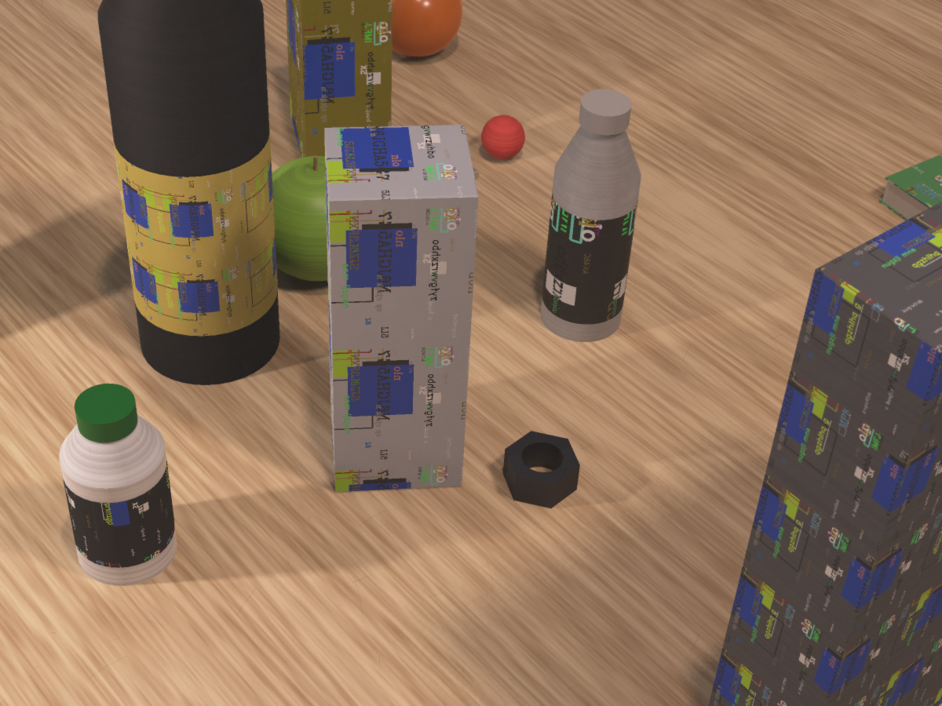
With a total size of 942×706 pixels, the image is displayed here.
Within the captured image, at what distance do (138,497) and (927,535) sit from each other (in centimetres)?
38.9

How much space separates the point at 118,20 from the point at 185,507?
27.0cm

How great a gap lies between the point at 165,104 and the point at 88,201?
292 mm

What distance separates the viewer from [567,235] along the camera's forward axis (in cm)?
93.4

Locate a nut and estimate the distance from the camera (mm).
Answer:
(542, 456), 891 mm

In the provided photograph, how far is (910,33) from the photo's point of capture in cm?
131.2

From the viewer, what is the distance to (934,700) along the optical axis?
767 mm

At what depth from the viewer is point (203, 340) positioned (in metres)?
0.913

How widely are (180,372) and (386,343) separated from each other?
18.7cm

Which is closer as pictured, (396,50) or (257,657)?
(257,657)

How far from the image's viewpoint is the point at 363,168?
0.759 metres

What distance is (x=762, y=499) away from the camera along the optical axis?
2.092 ft

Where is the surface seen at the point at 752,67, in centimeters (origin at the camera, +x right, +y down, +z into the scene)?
(23.3, -23.7, 125.7)

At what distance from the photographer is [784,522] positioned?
2.073 feet

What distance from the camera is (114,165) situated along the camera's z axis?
3.643 feet

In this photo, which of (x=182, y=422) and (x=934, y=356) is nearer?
(x=934, y=356)

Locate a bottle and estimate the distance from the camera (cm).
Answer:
[592, 223], 92.1 cm

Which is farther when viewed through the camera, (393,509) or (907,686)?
(393,509)

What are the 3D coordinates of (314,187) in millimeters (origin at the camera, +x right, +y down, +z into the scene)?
(-100, -106, 970)
